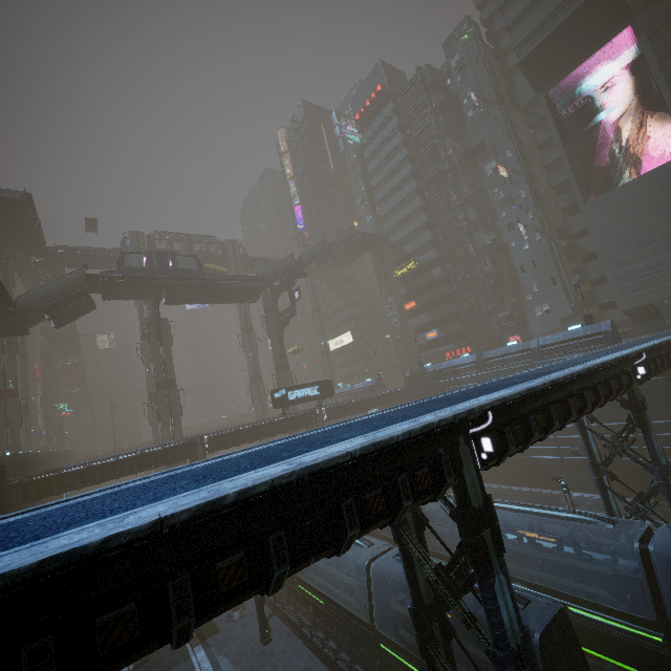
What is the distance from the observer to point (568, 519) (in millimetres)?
15742

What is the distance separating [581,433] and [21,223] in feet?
193

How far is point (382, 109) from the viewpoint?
58.8 m

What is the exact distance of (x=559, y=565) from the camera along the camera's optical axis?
17.7 m

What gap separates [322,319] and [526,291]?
37649 mm

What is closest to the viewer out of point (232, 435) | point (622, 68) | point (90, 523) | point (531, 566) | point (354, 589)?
point (90, 523)

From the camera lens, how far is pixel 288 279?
4709cm

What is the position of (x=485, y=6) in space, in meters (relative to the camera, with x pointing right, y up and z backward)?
(21.69, 47.39, -48.38)

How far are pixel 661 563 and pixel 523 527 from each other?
662cm

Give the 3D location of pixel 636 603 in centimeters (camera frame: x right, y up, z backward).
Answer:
(1312, -1166, -1460)

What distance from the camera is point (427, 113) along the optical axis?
54438 mm

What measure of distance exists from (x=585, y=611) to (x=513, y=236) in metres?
41.6

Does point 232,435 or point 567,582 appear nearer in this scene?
point 567,582

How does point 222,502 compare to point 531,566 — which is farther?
point 531,566

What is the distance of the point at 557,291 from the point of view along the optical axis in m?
41.2

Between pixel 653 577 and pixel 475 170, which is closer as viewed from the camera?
pixel 653 577

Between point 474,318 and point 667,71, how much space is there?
31.0 meters

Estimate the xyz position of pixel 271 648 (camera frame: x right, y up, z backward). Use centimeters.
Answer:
(-365, -1769, -1897)

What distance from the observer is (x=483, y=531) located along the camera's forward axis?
800cm

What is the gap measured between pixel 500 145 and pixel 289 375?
142 feet

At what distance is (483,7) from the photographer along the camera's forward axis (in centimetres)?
4847

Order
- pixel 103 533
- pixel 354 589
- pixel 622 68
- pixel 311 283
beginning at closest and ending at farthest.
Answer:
1. pixel 103 533
2. pixel 354 589
3. pixel 622 68
4. pixel 311 283

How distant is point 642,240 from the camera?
33.4 meters
